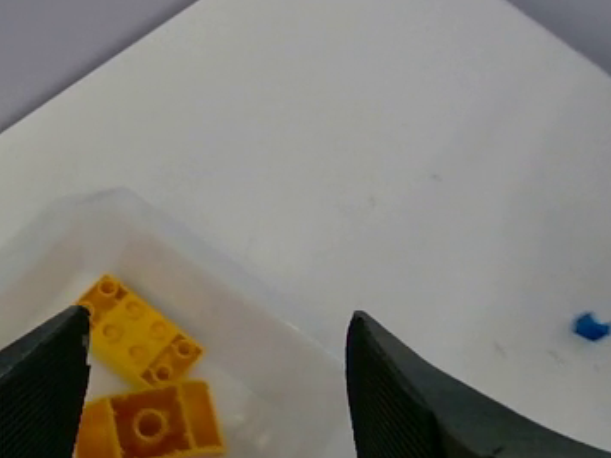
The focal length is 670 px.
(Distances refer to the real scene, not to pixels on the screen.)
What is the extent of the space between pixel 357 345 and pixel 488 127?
1.285 feet

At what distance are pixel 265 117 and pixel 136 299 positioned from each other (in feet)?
0.545

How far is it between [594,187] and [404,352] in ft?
1.401

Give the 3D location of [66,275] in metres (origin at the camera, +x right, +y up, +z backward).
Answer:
(-0.121, -0.023, -0.328)

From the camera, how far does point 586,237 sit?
0.471 m

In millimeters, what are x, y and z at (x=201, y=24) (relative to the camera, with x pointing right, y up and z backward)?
(-72, 140, -459)

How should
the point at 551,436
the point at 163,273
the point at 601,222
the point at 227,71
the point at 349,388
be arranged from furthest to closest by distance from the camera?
the point at 601,222 > the point at 227,71 > the point at 163,273 > the point at 349,388 > the point at 551,436

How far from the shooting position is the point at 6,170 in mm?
358

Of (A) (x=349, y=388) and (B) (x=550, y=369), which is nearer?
(A) (x=349, y=388)

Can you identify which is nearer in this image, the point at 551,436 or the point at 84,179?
the point at 551,436

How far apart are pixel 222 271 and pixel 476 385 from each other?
0.181m

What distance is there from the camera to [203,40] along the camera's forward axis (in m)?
0.452

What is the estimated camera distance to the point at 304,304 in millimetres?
377

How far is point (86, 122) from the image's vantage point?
390mm

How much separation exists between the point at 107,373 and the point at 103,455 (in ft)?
0.182

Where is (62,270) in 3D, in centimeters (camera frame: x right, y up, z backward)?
(-12.0, -2.0, -32.2)

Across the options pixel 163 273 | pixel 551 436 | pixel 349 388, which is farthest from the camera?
pixel 163 273

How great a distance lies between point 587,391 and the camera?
409mm

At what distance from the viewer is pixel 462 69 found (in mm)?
520

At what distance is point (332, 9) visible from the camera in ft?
1.667

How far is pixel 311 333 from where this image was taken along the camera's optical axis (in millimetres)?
277

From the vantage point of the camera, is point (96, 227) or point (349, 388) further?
point (96, 227)

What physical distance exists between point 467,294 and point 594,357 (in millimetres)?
87
